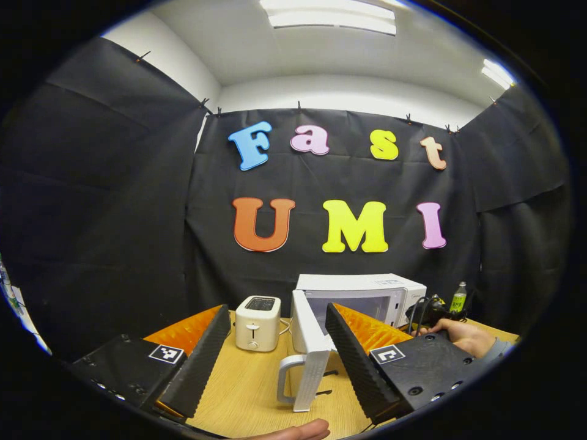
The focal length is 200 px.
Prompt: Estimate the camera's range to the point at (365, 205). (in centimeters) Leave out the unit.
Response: 90.5

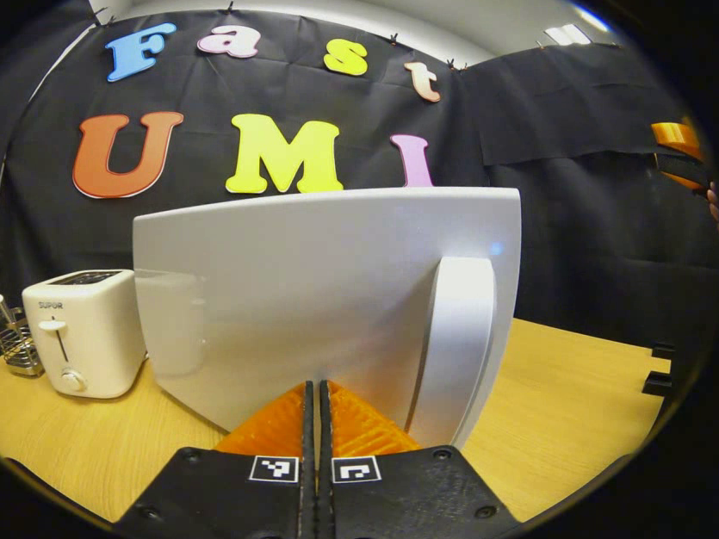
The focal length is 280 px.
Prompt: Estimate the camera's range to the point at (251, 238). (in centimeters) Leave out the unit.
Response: 14.6

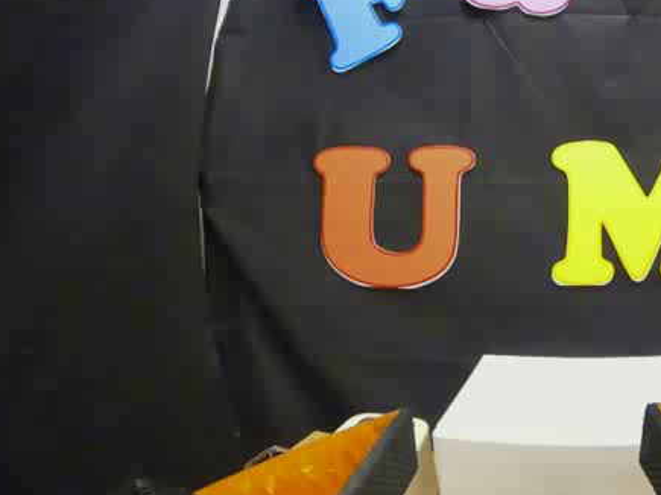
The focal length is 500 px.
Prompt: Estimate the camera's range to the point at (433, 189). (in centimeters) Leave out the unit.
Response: 81.6

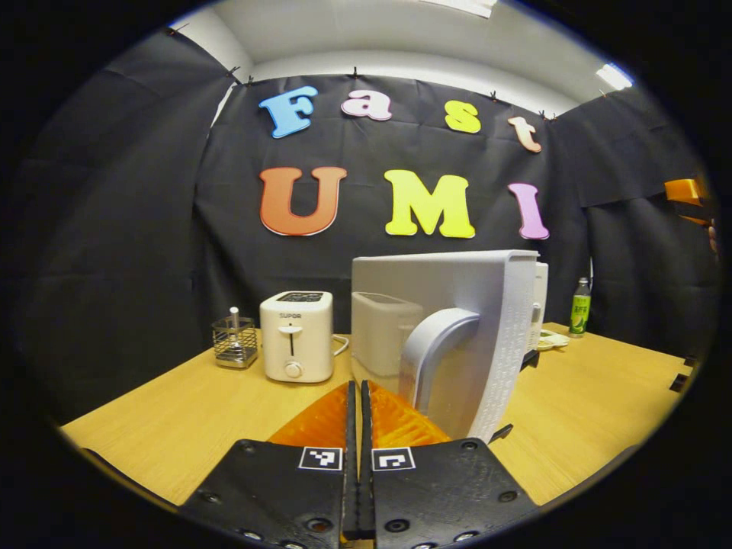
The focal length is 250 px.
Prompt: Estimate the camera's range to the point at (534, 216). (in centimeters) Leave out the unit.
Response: 80.6

